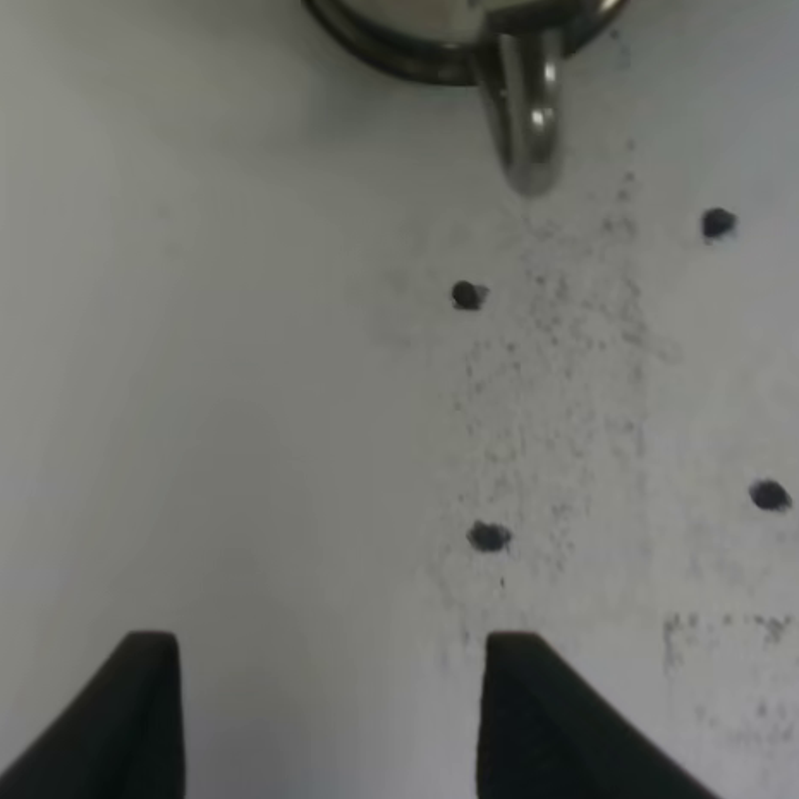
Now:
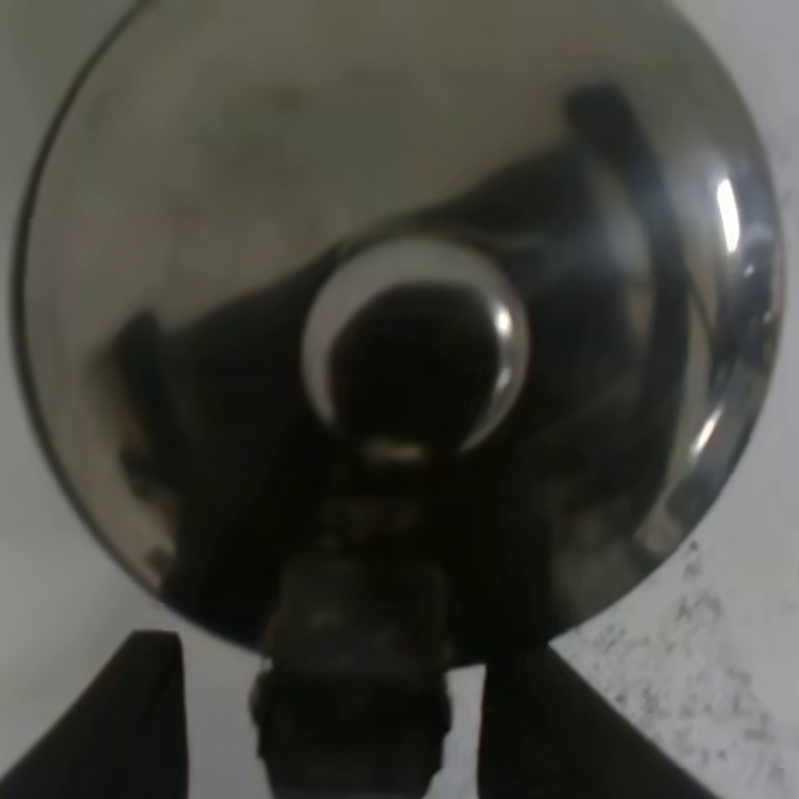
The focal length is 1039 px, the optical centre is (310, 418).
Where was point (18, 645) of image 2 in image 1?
[122, 105]
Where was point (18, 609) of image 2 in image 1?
[130, 77]
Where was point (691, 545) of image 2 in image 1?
[630, 178]
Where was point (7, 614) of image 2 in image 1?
[122, 79]
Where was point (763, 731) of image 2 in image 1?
[637, 337]
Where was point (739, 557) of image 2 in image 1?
[662, 197]
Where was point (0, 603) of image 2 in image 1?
[119, 69]
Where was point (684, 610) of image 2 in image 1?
[609, 227]
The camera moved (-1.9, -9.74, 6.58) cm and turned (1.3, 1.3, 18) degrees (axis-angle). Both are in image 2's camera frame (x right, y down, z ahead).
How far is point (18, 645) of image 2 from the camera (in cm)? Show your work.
Same point in image 1: (122, 105)
Lens distortion: small
Corrected for the turn = (122, 105) rotated by (-1.3, -1.3, -18) degrees = (15, 205)
Disparity in y = 205 - 645 = -440 px
Pixels from centre = 205 - 418 = -213 px
Depth = (focal length · move down - pixels from centre · move ahead) / disparity = (1039 · (-9.74) - (-213) · 6.58) / (-440) = (-10119.86 - (-1401.54)) / (-440) = -8718.32 / (-440) = 19.8 cm
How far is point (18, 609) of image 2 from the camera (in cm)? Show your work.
Same point in image 1: (130, 77)
Lens distortion: small
Corrected for the turn = (130, 77) rotated by (-1.3, -1.3, -18) degrees = (14, 176)
Disparity in y = 176 - 609 = -433 px
Pixels from centre = 176 - 418 = -242 px
Depth = (focal length · move down - pixels from centre · move ahead) / disparity = (1039 · (-9.74) - (-242) · 6.58) / (-433) = (-10119.86 - (-1592.36)) / (-433) = -8527.5 / (-433) = 19.7 cm
